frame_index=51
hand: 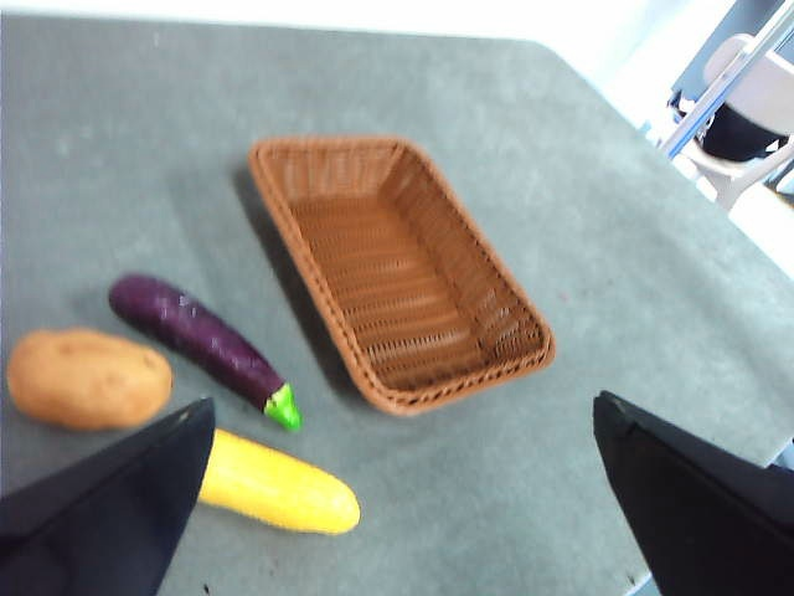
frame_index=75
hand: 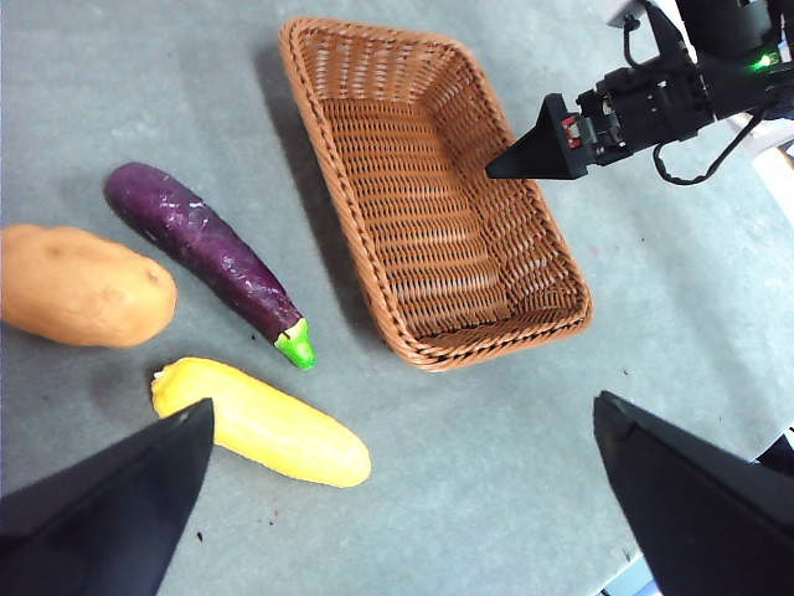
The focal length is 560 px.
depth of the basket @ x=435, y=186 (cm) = 51.2
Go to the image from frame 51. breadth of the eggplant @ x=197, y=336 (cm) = 3.6
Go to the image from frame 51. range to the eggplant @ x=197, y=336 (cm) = 40.0
